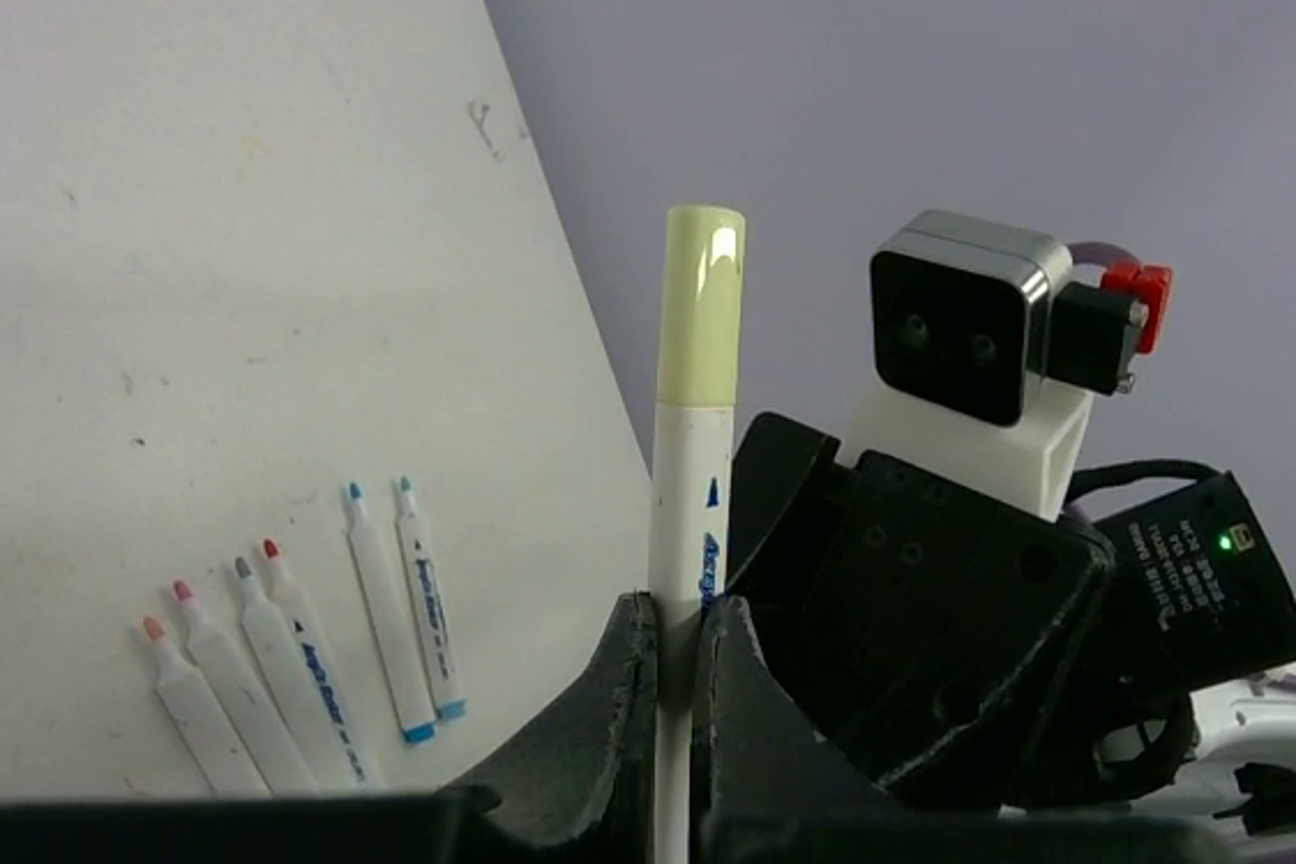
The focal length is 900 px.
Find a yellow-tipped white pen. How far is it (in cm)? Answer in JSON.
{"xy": [683, 567], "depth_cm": 14.0}
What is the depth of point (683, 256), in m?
0.136
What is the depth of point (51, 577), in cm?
25.4
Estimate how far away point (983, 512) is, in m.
0.196
